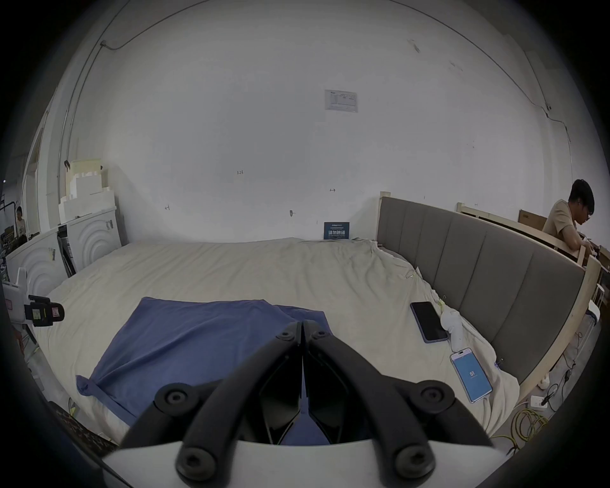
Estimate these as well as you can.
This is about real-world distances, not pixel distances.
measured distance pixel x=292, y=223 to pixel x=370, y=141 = 78.9 cm.
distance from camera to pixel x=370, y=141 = 105.0 cm.
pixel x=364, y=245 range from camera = 104.2 cm.
